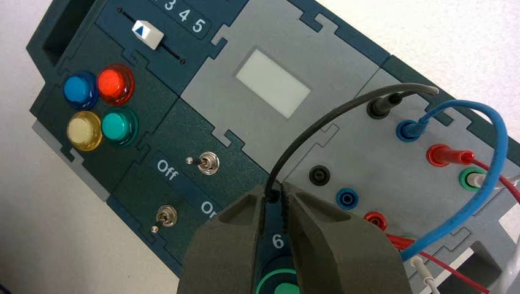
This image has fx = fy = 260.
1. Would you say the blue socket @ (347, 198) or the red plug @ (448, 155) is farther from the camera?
The blue socket is further away.
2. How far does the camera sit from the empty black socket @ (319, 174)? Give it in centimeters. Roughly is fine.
The camera is 17 centimeters from the empty black socket @ (319, 174).
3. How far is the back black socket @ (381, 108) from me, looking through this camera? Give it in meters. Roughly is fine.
I'd say 0.15 meters.
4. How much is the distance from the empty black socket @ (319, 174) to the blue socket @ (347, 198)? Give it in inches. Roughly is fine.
They're about 1 inch apart.
